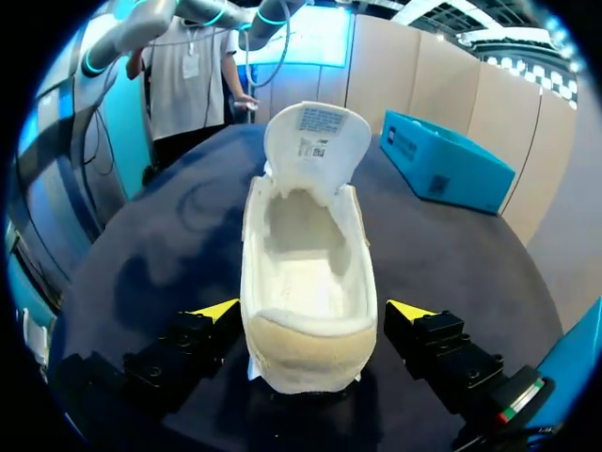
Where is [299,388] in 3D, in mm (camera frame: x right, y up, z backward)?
(-8, -79, -77)

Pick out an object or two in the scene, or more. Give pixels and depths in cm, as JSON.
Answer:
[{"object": "shoe", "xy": [306, 273], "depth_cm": 18.5}]

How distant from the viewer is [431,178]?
347 millimetres

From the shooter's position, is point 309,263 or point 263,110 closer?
point 309,263

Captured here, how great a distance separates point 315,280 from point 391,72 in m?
2.035

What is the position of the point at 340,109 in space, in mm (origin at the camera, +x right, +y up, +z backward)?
(18, 86, -120)

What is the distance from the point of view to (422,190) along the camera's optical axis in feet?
1.213

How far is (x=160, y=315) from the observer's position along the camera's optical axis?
0.498 ft

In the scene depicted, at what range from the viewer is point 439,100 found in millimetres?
1371

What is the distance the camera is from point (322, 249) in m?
0.202

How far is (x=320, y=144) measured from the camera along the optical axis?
0.147m

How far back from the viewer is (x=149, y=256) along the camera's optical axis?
0.206 m

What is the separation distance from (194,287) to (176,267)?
45mm

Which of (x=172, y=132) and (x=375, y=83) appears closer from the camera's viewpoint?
(x=172, y=132)

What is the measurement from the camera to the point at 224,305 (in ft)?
0.298

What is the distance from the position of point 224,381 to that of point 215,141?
70.0 centimetres

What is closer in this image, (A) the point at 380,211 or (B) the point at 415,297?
(B) the point at 415,297

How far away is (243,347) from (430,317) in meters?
0.154
